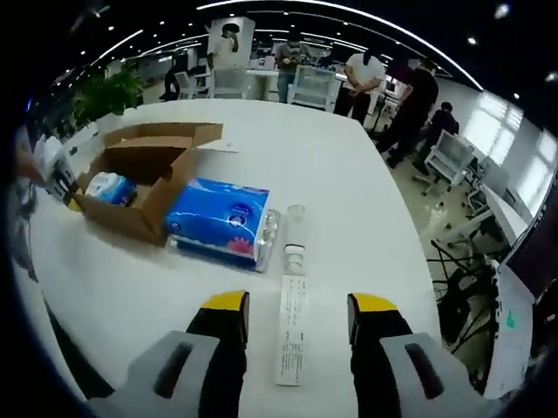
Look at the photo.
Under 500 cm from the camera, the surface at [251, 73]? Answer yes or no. yes
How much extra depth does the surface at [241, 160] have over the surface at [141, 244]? roughly 19.2 cm
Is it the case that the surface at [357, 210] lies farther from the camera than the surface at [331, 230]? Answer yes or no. yes
